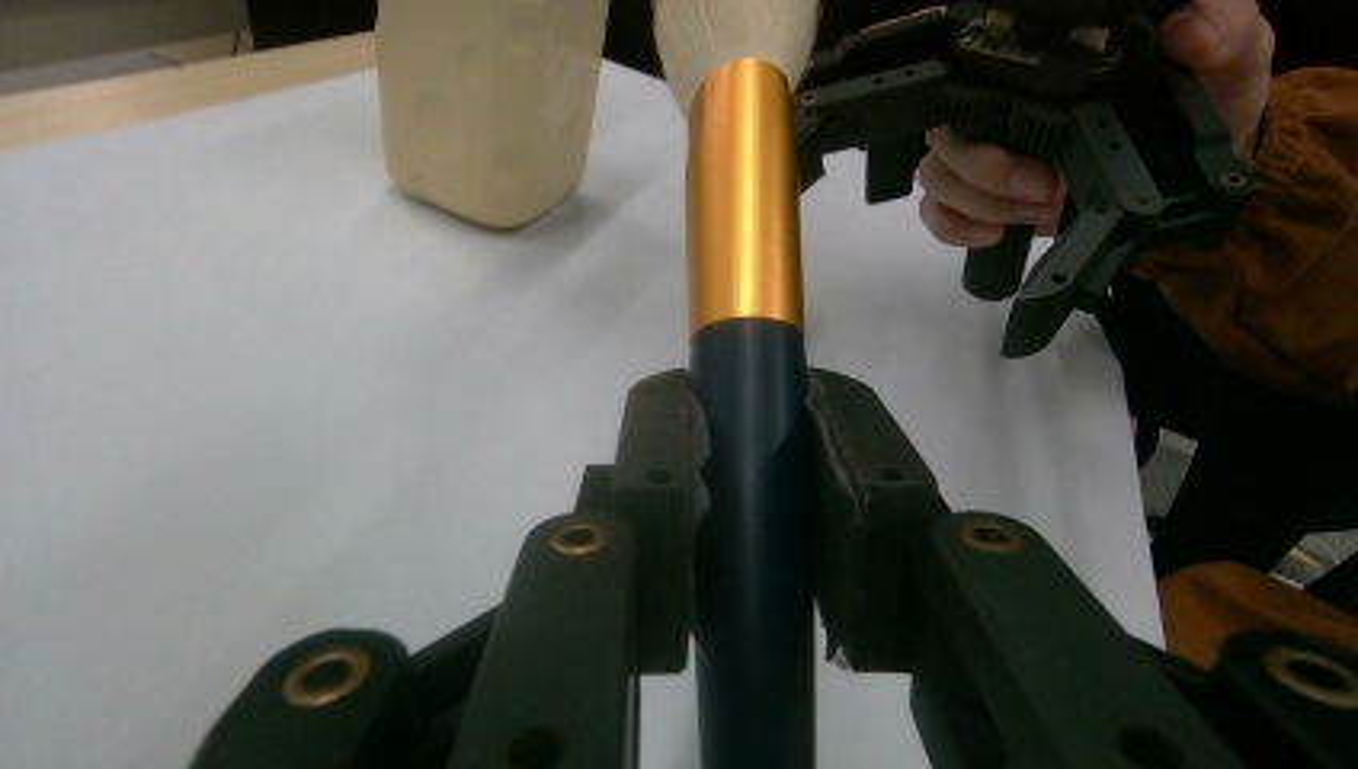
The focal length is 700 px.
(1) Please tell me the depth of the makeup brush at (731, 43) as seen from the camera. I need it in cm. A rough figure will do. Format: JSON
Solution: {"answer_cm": 10}
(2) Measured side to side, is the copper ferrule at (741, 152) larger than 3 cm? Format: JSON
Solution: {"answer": false}
